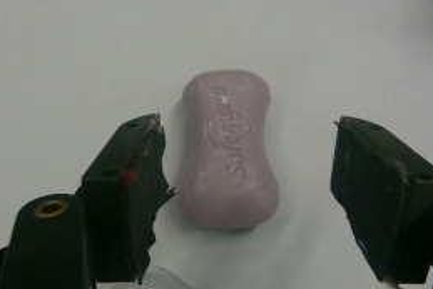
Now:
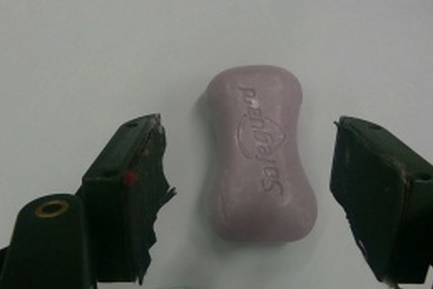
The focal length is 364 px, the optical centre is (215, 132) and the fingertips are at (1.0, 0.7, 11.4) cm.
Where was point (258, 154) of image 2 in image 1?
[224, 142]
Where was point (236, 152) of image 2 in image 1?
[205, 141]
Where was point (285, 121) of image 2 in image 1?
[251, 115]
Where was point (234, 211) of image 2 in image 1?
[200, 193]
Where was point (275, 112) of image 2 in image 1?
[242, 108]
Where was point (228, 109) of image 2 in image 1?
[200, 104]
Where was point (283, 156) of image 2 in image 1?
[248, 145]
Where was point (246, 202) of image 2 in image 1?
[211, 185]
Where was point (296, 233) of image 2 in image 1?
[259, 216]
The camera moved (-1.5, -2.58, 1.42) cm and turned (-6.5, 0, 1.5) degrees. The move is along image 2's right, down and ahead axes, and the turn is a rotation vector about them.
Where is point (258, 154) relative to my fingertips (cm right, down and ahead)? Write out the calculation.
Match in image 1: (224, 142)
Lens distortion: small
With the camera's turn undone = (224, 142) rotated by (6.5, 0, -1.5) degrees = (224, 100)
Parallax in y = 100 - 154 = -54 px
Pixels from centre = 100 - 132 = -32 px
Depth = (focal length × move down - pixels from centre × move ahead) / parallax = (364 × (-2.58) - (-32) × 1.42) / (-54) = (-939.12 - (-45.44)) / (-54) = -893.68 / (-54) = 16.5 cm
Right of the camera = (x - centre x) × depth / focal length = (258 - 215) × 16.5 / 364 = 1.9 cm
Down from the camera = (y - centre y) × depth / focal length = (154 - 132) × 16.5 / 364 = 1.0 cm
Offset = (right, down, depth) - fingertips = (1.9, 1.0, 16.5) - (1.0, 0.7, 11.4) = (0.9, 0.3, 5.1) cm
Is that point where the fingertips would close? no
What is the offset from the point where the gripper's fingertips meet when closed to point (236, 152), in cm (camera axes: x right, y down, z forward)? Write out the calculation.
Match in image 1: (205, 141)
Lens distortion: small
With the camera's turn undone = (205, 141) rotated by (6.5, 0, -1.5) degrees = (205, 100)
Parallax in y = 100 - 152 = -52 px
Pixels from centre = 100 - 132 = -32 px
Depth = (focal length × move down - pixels from centre × move ahead) / parallax = (364 × (-2.58) - (-32) × 1.42) / (-52) = (-939.12 - (-45.44)) / (-52) = -893.68 / (-52) = 17.2 cm
Right of the camera = (x - centre x) × depth / focal length = (236 - 215) × 17.2 / 364 = 1.0 cm
Down from the camera = (y - centre y) × depth / focal length = (152 - 132) × 17.2 / 364 = 0.9 cm
Offset = (right, down, depth) - fingertips = (1.0, 0.9, 17.2) - (1.0, 0.7, 11.4) = (0.0, 0.2, 5.8) cm
Is that point where the fingertips would close? no
